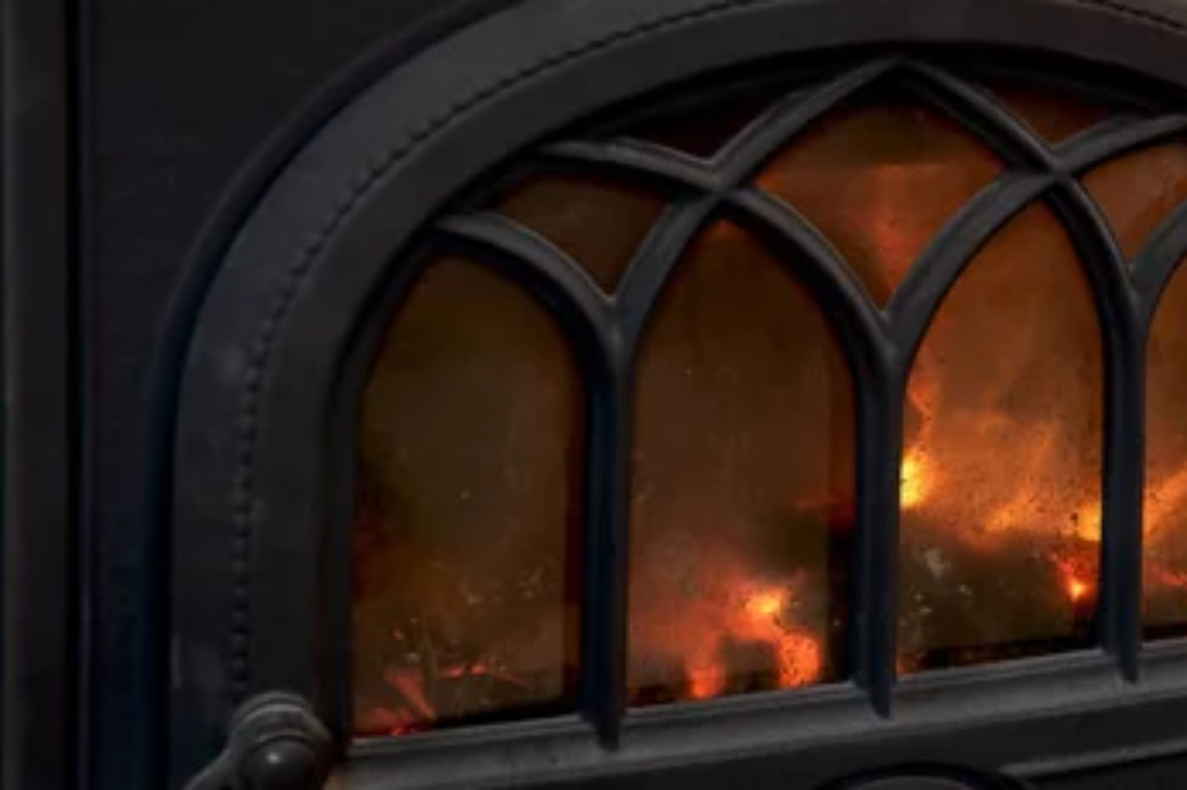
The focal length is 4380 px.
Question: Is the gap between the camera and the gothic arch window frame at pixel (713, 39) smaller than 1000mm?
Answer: no

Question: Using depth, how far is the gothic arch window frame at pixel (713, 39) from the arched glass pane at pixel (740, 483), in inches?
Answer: about 6in

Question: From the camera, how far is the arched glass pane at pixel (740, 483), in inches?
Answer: about 56in

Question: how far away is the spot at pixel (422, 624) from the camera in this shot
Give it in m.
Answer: about 1.39m

